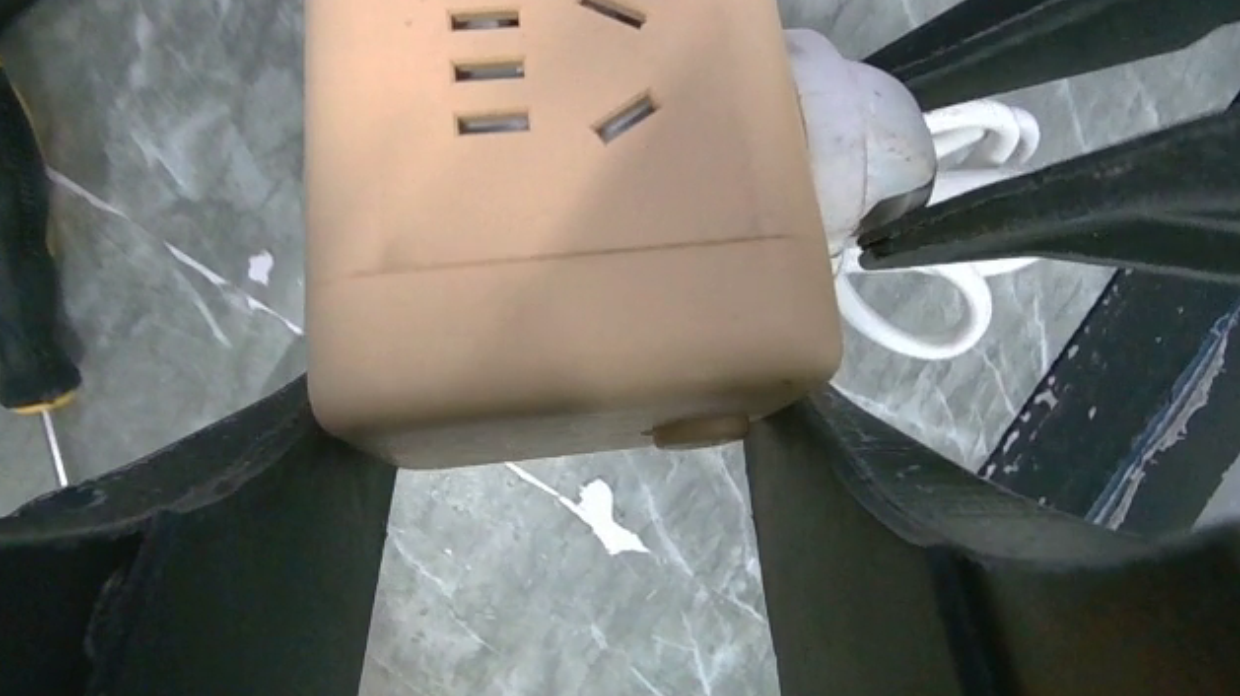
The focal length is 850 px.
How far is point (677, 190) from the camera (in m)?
0.09
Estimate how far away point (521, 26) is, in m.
0.10
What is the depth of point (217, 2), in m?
0.21
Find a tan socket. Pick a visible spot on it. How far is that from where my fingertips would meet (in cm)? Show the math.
Where the fingertips would meet: pixel (579, 348), depth ≈ 14.9 cm
Tan socket: pixel (572, 302), depth ≈ 8.7 cm
Ahead = object depth − fingertip depth = 8.7 − 14.9 = -6.2 cm
Right of the fingertips ≈ 0.2 cm
Down from the fingertips ≈ -1.2 cm
Total distance = √(ahead² + right² + down²) = √((-6.2)² + 0.2² + (-1.2)²) = 6.3 cm
